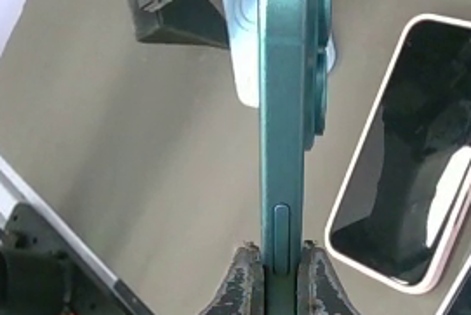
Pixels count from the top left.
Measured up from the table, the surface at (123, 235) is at 0.0 inches.
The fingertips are 8.9 inches off the table.
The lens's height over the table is 13.7 inches.
